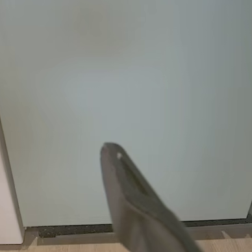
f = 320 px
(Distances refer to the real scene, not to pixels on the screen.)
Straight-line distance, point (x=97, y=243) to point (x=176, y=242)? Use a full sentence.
The segment joining point (x=97, y=243) and point (x=176, y=242) has a length of 65.0cm.
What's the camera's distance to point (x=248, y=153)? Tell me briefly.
The depth at point (x=248, y=153) is 57.3cm.
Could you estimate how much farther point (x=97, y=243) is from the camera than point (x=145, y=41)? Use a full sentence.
Behind point (x=145, y=41), at a greater camera distance, sits point (x=97, y=243), by 24.8cm.
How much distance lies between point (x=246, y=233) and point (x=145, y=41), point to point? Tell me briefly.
Measured in 3D, the distance from point (x=246, y=233) to point (x=145, y=41) is 49.6cm.
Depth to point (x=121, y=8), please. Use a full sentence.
The distance between the camera and point (x=121, y=8) comes out to 40.2cm.
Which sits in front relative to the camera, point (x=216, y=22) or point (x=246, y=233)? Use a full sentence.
Comparing point (x=216, y=22) and point (x=246, y=233), the smaller distance from the camera belongs to point (x=216, y=22).
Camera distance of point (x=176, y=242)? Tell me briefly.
From the viewpoint of this photo, point (x=176, y=242) is 7.3cm away.
